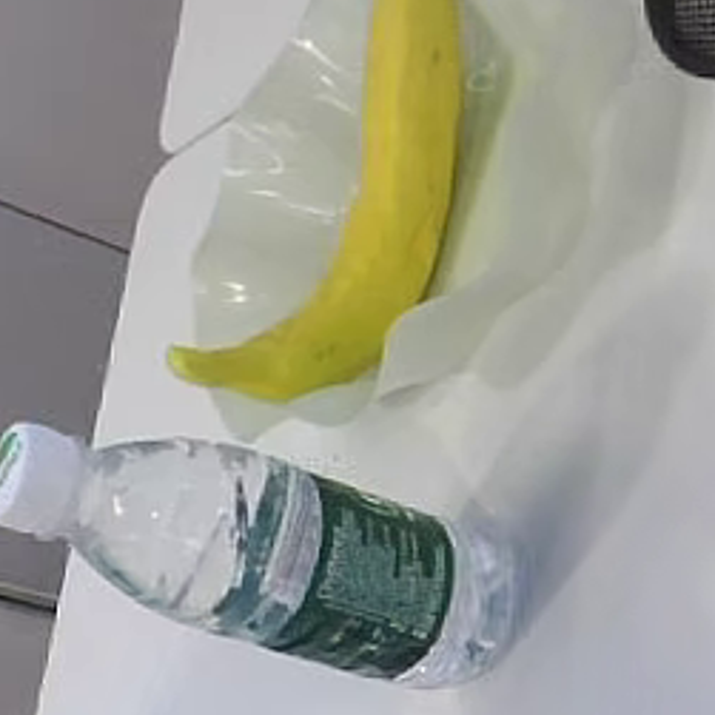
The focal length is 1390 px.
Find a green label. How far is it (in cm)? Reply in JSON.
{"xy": [366, 619], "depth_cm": 44.3}
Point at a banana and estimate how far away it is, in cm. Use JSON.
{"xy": [329, 343], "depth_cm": 54.0}
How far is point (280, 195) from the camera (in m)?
0.626
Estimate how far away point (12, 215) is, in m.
1.395
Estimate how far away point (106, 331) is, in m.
1.427
